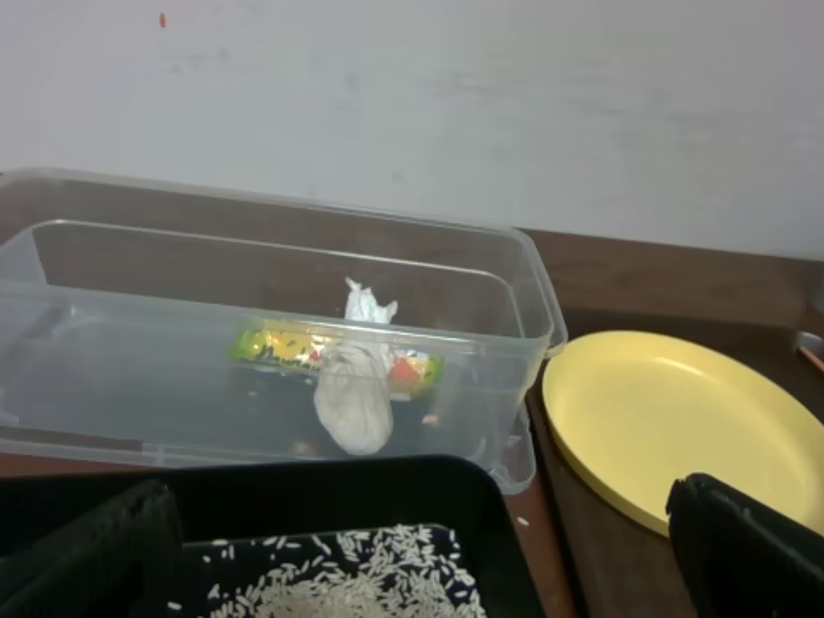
The side-to-side move that centers the gripper on the plate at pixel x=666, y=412 is 167 mm right.
Along the tool axis, the plate sits beyond the tool tip by 237 mm.
